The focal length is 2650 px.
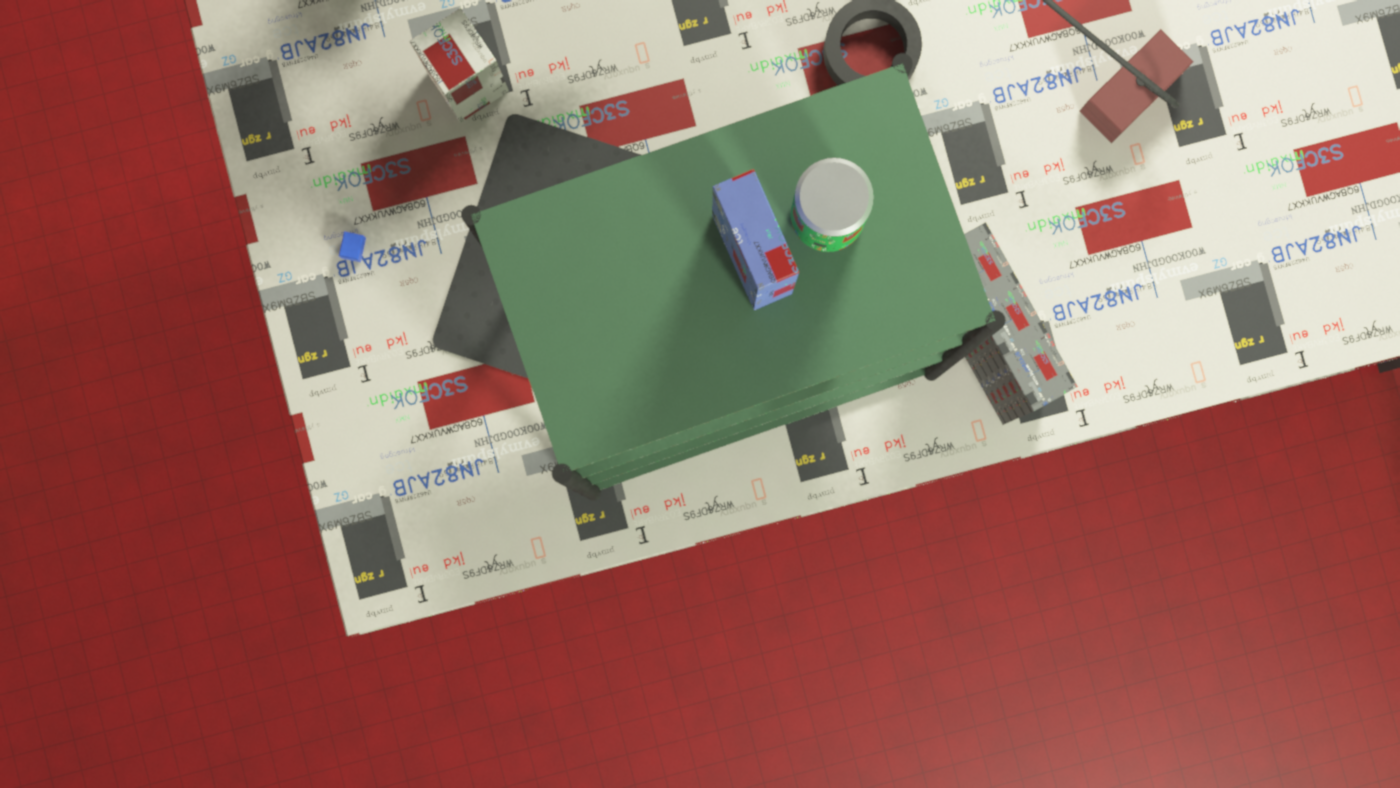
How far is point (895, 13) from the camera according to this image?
297.9 cm

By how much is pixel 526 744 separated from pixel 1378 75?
152.3 centimetres

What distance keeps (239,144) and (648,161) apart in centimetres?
82.9

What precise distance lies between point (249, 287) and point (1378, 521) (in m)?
1.65

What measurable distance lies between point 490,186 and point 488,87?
129mm

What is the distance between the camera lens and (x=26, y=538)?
3.78m

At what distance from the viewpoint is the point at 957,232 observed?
7.687 feet

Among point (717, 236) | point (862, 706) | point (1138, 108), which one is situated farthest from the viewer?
point (862, 706)

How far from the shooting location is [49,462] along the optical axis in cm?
378.2

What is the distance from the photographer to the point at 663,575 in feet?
12.37

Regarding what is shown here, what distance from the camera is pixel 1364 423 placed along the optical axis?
3783mm

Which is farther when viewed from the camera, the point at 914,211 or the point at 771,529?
the point at 771,529

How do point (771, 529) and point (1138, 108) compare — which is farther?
point (771, 529)

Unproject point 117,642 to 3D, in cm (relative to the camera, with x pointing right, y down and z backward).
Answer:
(-82.8, 35.3, -376.6)

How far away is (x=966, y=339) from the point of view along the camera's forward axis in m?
2.51

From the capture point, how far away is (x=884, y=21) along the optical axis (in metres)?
3.03

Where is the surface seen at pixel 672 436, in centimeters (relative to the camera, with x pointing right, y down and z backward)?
(-2.6, 4.1, -254.9)
